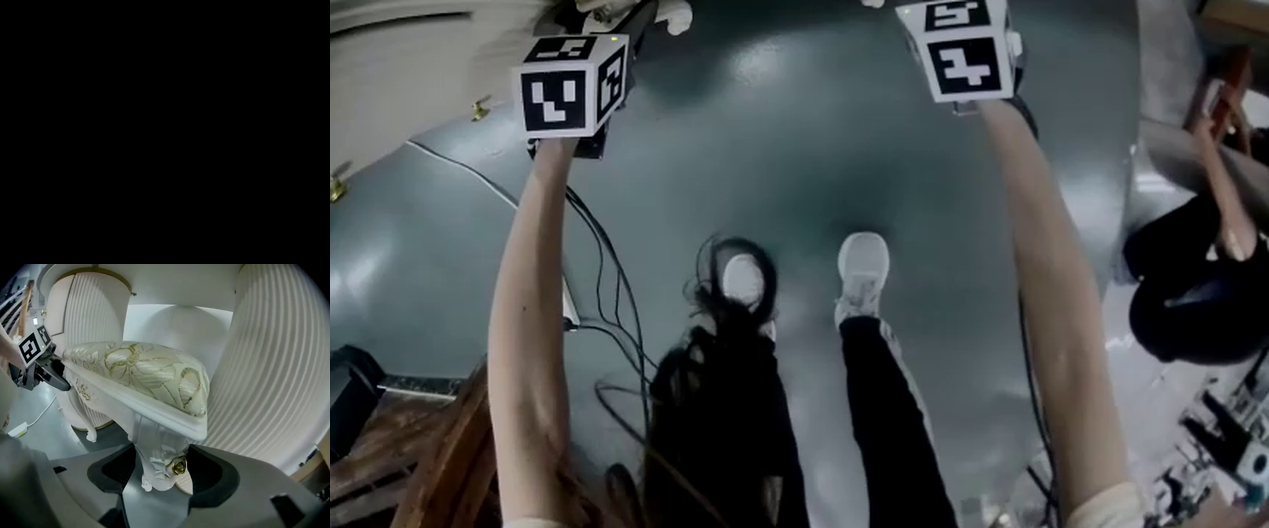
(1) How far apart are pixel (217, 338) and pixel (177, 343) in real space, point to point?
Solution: Measured in 3D, the distance from pixel (217, 338) to pixel (177, 343) is 23.1 centimetres.
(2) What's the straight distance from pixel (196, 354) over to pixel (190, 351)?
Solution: The straight-line distance between pixel (196, 354) and pixel (190, 351) is 4.2 centimetres.
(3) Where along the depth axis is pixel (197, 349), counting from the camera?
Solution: Along the camera's viewing axis, pixel (197, 349) is 46.7 centimetres out.
